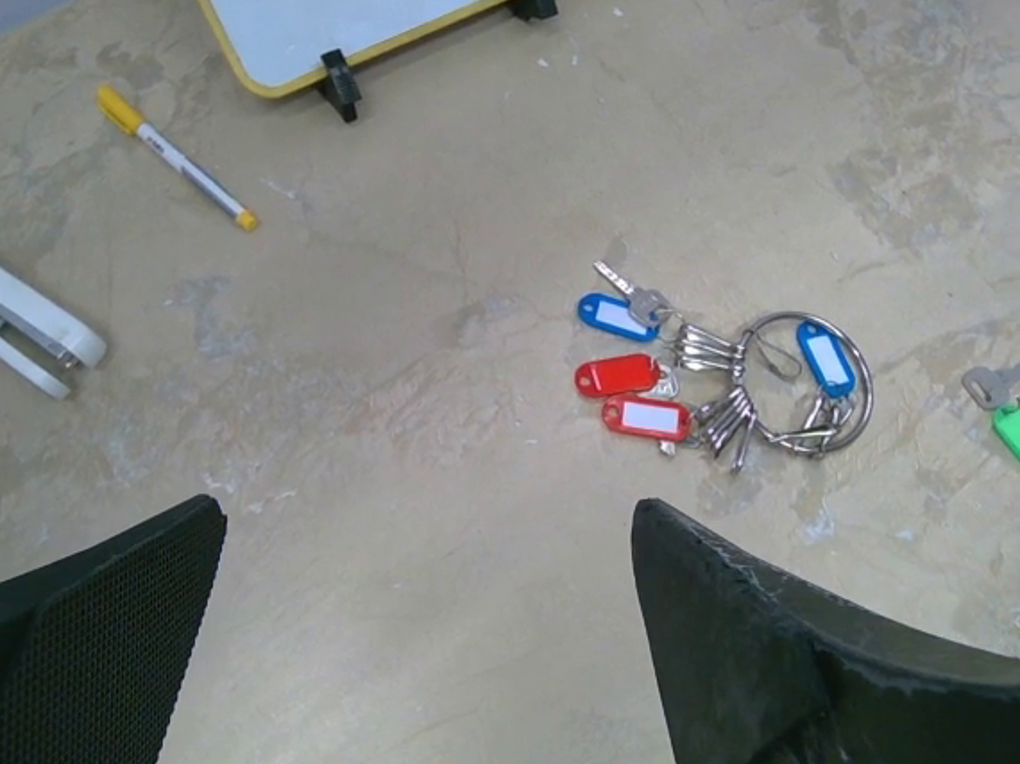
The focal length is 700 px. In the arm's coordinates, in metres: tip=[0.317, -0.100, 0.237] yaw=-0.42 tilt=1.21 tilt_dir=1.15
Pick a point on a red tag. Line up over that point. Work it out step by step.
Red tag: pixel (621, 374)
Where the gripper would land: (444, 609)
Gap right in the picture ≈ 0.098 m
Gap up in the picture ≈ 0.126 m
Picture right, in the arm's axes = (cos(yaw), sin(yaw)) = (cos(-0.42), sin(-0.42)) = (0.913, -0.408)
Picture up, in the arm's axes = (-sin(yaw), cos(yaw)) = (0.408, 0.913)
Move = gap right · picture right + gap up · picture up = 0.098 · (0.913, -0.408) + 0.126 · (0.408, 0.913) = (0.141, 0.075) m
Target = tip + move = (0.317, -0.100) + (0.141, 0.075) = (0.458, -0.025) m
Distance to move = √(0.141² + 0.075²) = 0.160 m
Lined up already (within 0.02 m)? 0.160 ≥ 0.02, so no
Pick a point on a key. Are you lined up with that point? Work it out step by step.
Key: pixel (645, 303)
Where the gripper would land: (444, 609)
Gap right in the picture ≈ 0.116 m
Gap up in the picture ≈ 0.172 m
Picture right, in the arm's axes = (cos(yaw), sin(yaw)) = (cos(-0.42), sin(-0.42)) = (0.913, -0.408)
Picture up, in the arm's axes = (-sin(yaw), cos(yaw)) = (0.408, 0.913)
Move = gap right · picture right + gap up · picture up = 0.116 · (0.913, -0.408) + 0.172 · (0.408, 0.913) = (0.176, 0.110) m
Target = tip + move = (0.317, -0.100) + (0.176, 0.110) = (0.493, 0.010) m
Distance to move = √(0.176² + 0.110²) = 0.208 m
Lined up (within 0.02 m)? 0.208 ≥ 0.02, so no
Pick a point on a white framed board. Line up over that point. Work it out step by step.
White framed board: pixel (280, 16)
Where the gripper would land: (444, 609)
Gap right in the picture ≈ -0.101 m
Gap up in the picture ≈ 0.334 m
Picture right, in the arm's axes = (cos(yaw), sin(yaw)) = (cos(-0.42), sin(-0.42)) = (0.913, -0.408)
Picture up, in the arm's axes = (-sin(yaw), cos(yaw)) = (0.408, 0.913)
Move = gap right · picture right + gap up · picture up = -0.101 · (0.913, -0.408) + 0.334 · (0.408, 0.913) = (0.044, 0.346) m
Target = tip + move = (0.317, -0.100) + (0.044, 0.346) = (0.361, 0.246) m
Distance to move = √(0.044² + 0.346²) = 0.349 m
Lined up already (within 0.02 m)? 0.349 ≥ 0.02, so no
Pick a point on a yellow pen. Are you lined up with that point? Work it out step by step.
Yellow pen: pixel (117, 108)
Where the gripper would land: (444, 609)
Gap right in the picture ≈ -0.209 m
Gap up in the picture ≈ 0.300 m
Picture right, in the arm's axes = (cos(yaw), sin(yaw)) = (cos(-0.42), sin(-0.42)) = (0.913, -0.408)
Picture up, in the arm's axes = (-sin(yaw), cos(yaw)) = (0.408, 0.913)
Move = gap right · picture right + gap up · picture up = -0.209 · (0.913, -0.408) + 0.300 · (0.408, 0.913) = (-0.068, 0.359) m
Target = tip + move = (0.317, -0.100) + (-0.068, 0.359) = (0.249, 0.259) m
Distance to move = √((-0.068)² + 0.359²) = 0.365 m
Lined up (within 0.02 m)? 0.365 ≥ 0.02, so no
